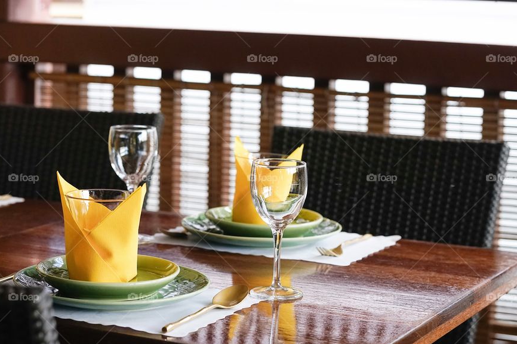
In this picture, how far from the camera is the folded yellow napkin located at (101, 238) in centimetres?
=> I'd estimate 158cm.
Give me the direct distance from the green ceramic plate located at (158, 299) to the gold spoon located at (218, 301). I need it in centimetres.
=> Just about 8cm.
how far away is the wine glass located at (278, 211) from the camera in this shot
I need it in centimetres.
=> Its depth is about 161cm.
